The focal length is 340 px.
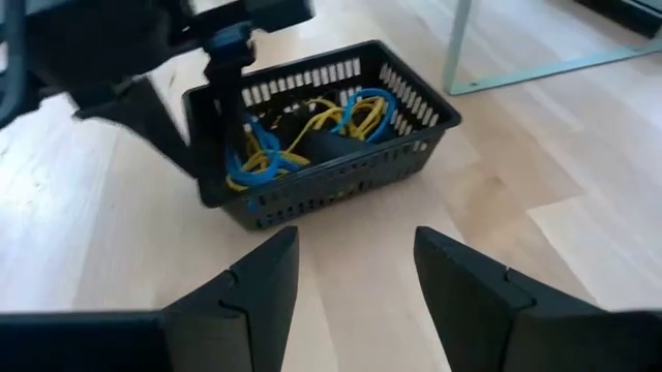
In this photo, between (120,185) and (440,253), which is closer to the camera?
(440,253)

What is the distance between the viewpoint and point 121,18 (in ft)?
0.411

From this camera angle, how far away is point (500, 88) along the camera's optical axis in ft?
0.996

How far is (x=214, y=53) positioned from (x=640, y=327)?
194 mm

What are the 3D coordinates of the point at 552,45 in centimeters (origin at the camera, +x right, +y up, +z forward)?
(23.0, 14.3, 34.3)

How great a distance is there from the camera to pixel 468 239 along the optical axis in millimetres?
207

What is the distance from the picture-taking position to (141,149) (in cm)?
28.3

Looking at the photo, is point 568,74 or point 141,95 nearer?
point 141,95

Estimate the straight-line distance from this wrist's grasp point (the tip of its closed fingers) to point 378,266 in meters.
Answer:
0.097

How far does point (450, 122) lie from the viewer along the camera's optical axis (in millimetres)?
198

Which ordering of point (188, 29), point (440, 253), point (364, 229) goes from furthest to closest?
point (364, 229) → point (188, 29) → point (440, 253)

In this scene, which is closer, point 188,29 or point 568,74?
point 188,29

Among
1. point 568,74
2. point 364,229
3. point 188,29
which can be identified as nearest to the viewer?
point 188,29

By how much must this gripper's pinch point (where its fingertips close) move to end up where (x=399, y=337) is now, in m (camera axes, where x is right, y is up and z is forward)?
(0.026, -0.060, 0.064)

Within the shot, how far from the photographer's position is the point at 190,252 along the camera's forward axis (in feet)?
0.702

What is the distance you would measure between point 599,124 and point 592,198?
3.27 inches

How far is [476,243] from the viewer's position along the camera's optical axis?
0.671 feet

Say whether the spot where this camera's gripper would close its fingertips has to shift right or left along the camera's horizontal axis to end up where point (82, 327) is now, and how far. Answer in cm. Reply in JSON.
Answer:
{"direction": "left", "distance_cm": 3.6}

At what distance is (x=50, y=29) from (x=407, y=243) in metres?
0.196

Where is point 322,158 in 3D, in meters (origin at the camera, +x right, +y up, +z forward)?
(-0.005, 0.017, 0.213)

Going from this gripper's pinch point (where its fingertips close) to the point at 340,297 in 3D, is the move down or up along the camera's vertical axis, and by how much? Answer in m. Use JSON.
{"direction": "down", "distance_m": 0.045}

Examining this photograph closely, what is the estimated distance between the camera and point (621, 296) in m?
0.178

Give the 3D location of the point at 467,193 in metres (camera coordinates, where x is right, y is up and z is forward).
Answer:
(0.094, -0.006, 0.229)

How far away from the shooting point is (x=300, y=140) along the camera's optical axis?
236 mm

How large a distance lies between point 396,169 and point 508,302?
0.529 feet

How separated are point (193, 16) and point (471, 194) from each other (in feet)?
0.665

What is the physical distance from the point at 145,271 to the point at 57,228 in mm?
84
